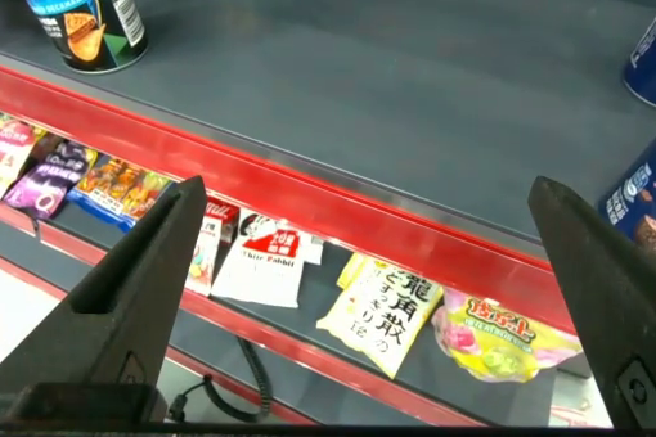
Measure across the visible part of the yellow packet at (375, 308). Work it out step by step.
True size ≈ 12.2 cm
Edges: (344, 290), (417, 333)
Size in pixels = √((417 - 344)² + (333 - 290)²) = 85 px
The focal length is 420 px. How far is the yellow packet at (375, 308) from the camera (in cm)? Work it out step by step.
Distance from the camera = focal length × true size / size in pixels = 420 × 12.2 / 85 = 60.3 cm
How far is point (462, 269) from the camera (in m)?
0.251
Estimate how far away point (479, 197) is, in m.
0.251
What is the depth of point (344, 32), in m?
0.356
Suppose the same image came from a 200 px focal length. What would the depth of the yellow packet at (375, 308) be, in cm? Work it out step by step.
Distance from the camera = focal length × true size / size in pixels = 200 × 12.2 / 85 = 28.7 cm
